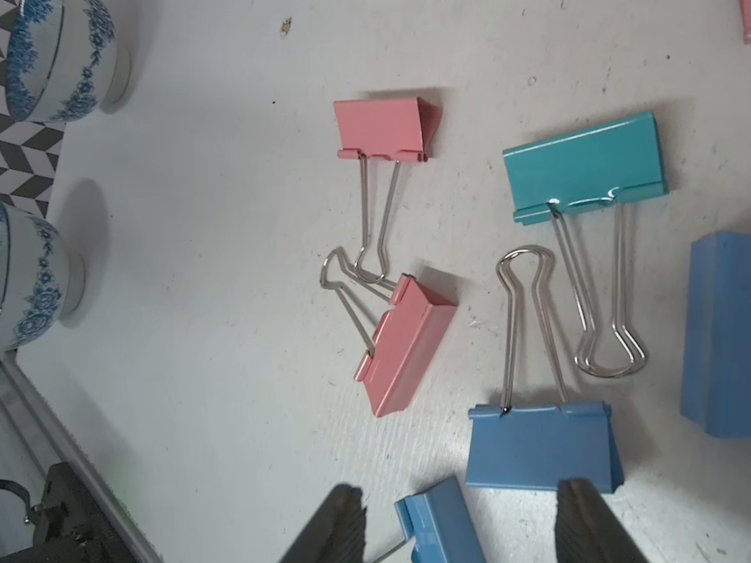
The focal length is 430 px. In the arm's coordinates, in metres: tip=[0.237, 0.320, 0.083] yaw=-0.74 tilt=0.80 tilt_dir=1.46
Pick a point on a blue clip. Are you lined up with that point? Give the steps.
Blue clip: at (441, 555)
Where the gripper would land, going straight down: (525, 437)
Offset right in the picture: about -0.030 m
Offset up in the picture: about -0.040 m
Picture right, in the arm's axes = (cos(yaw), sin(yaw)) = (cos(-0.74), sin(-0.74)) = (0.738, -0.674)
Picture up, in the arm's axes = (-sin(yaw), cos(yaw)) = (0.674, 0.738)
Move = offset right * picture right + offset up * picture up = -0.030 * (0.738, -0.674) + (-0.040) * (0.674, 0.738) = (-0.049, -0.009) m
Target = tip + move = (0.237, 0.320) + (-0.049, -0.009) = (0.188, 0.311) m
Length of the move = sqrt((-0.049)^2 + (-0.009)^2) = 0.050 m
Lined up (within 0.02 m)? 0.050 >= 0.02, so no
